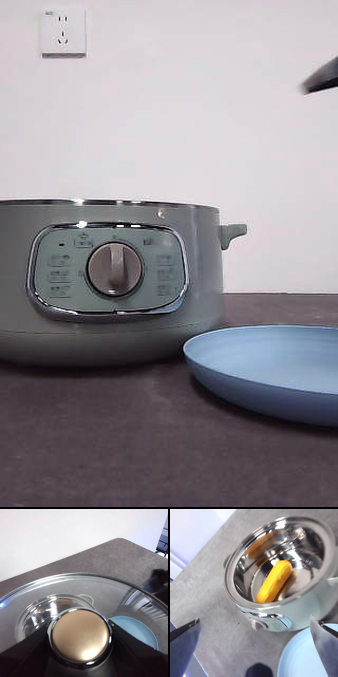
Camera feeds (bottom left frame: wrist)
<question>Find which of the surface at <109, 579> and the surface at <12, 515> lies farther from the camera.</question>
<answer>The surface at <12, 515></answer>
<question>So how far away from us is the surface at <0, 516> in this picture?</question>
<answer>Approximately 62.7 centimetres</answer>
<question>Find the distance between the surface at <48, 631> and the camera.</question>
<answer>Approximately 10.8 centimetres</answer>
<question>For this image, determine the depth of the surface at <94, 555>.</question>
<answer>Approximately 98.6 centimetres</answer>
<question>47 centimetres — is the surface at <115, 548> closer than that to the camera?</question>
<answer>No</answer>
<question>How far from the camera would you say the surface at <126, 656> is?</question>
<answer>Approximately 8.9 centimetres</answer>
<question>Distance from the surface at <109, 579> to the surface at <126, 656>?</question>
<answer>Approximately 14.6 centimetres</answer>
